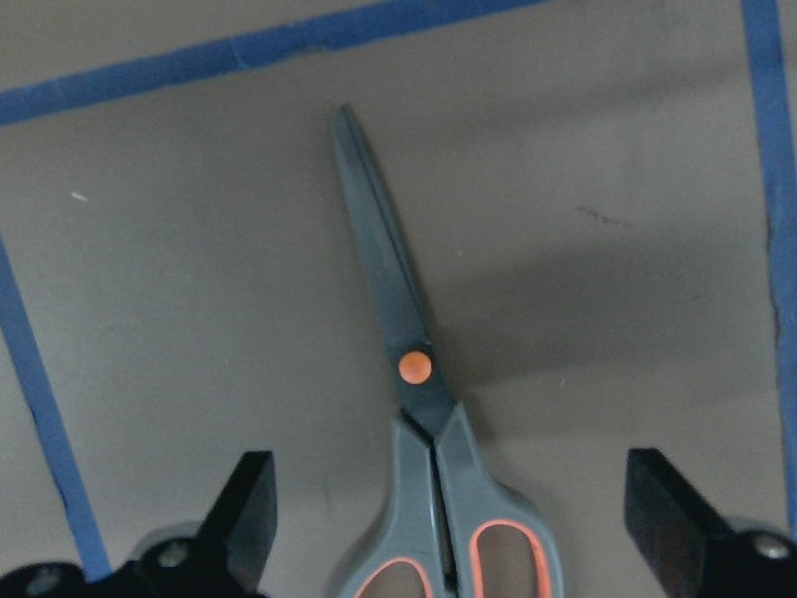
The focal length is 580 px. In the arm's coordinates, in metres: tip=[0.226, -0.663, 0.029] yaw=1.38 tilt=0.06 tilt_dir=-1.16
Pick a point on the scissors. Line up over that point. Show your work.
Scissors: at (446, 498)
Spot straight below the gripper: (444, 471)
Gap right in the image ≈ 0.001 m
Gap up in the image ≈ -0.010 m
Image right, in the arm's axes = (cos(yaw), sin(yaw)) = (cos(1.38), sin(1.38)) = (0.190, 0.982)
Image up, in the arm's axes = (-sin(yaw), cos(yaw)) = (-0.982, 0.190)
Move = gap right * image right + gap up * image up = 0.001 * (0.190, 0.982) + (-0.010) * (-0.982, 0.190) = (0.010, -0.001) m
Target = tip + move = (0.226, -0.663) + (0.010, -0.001) = (0.236, -0.664) m
Distance to move = sqrt(0.010^2 + (-0.001)^2) = 0.010 m
Lined up before the move (within 0.02 m)? 0.010 < 0.02, so yes
